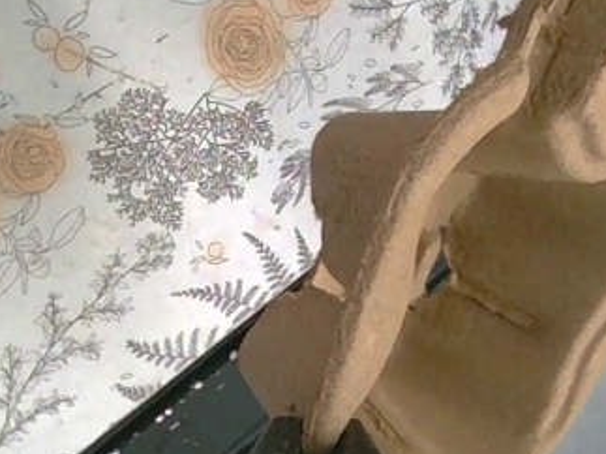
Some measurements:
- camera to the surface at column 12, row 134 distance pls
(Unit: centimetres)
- ~31.2 centimetres
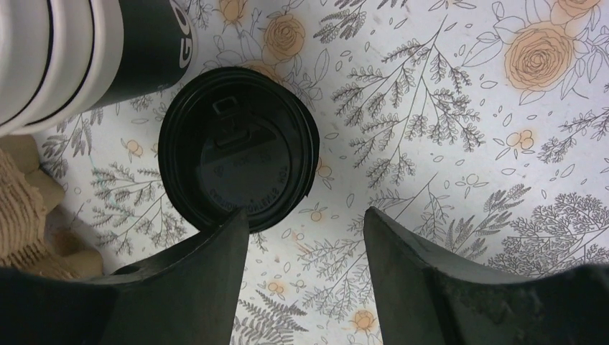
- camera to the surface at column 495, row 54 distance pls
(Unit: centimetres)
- ~19.4 centimetres
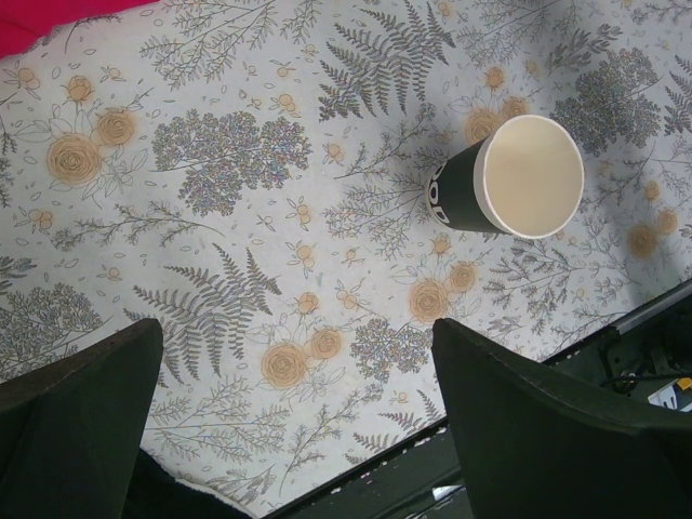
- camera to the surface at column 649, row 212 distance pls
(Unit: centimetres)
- ~53.0 centimetres
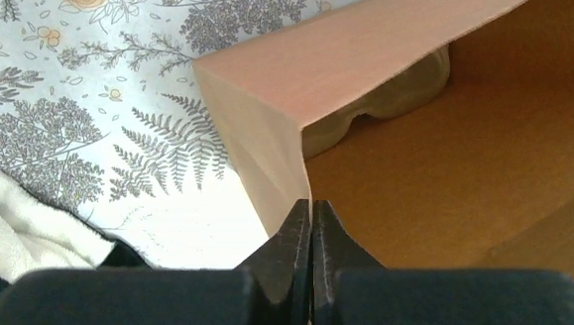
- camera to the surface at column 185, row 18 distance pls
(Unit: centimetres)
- ~38.7 centimetres
